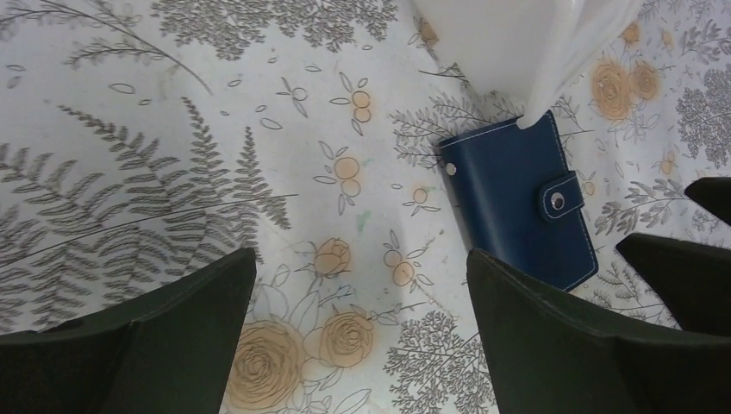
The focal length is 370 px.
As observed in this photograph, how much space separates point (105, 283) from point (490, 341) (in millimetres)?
144

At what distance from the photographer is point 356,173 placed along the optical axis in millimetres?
184

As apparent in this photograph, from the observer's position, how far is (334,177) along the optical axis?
0.180 m

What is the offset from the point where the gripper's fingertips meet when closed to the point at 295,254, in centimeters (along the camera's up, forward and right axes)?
(-0.1, 2.1, -3.1)

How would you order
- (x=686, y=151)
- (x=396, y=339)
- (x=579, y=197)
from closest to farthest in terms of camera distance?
(x=396, y=339) < (x=579, y=197) < (x=686, y=151)

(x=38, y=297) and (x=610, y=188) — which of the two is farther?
(x=610, y=188)

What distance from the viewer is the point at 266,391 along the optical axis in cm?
16.1

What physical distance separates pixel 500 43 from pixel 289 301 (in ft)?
0.512

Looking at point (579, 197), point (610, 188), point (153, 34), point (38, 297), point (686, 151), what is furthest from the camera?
point (686, 151)

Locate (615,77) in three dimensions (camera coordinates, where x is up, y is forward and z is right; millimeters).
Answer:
(97, 267, 180)

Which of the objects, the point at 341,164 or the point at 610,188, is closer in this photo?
the point at 341,164

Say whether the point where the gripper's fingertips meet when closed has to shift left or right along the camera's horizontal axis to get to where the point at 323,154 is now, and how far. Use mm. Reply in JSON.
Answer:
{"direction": "left", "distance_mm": 19}

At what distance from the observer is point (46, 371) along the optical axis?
0.173 feet

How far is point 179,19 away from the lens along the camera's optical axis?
0.158 m

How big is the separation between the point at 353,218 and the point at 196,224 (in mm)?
70

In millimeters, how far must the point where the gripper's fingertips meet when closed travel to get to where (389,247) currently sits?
41

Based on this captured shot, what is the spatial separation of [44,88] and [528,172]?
222mm

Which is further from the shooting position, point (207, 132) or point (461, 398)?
point (461, 398)

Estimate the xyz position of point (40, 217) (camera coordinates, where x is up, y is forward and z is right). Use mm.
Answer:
(-3, 135, -121)

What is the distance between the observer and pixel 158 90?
0.502 feet

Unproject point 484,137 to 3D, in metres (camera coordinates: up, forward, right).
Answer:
(0.038, 0.194, 0.062)

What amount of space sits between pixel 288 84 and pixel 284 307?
0.103 meters

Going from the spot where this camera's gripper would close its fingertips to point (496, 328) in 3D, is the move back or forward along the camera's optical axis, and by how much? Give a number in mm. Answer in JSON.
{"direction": "back", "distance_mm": 32}

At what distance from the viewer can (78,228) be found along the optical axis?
139 mm

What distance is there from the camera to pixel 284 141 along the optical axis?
0.564 feet

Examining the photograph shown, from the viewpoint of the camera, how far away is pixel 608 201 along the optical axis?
0.833ft

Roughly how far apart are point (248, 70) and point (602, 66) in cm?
24.4
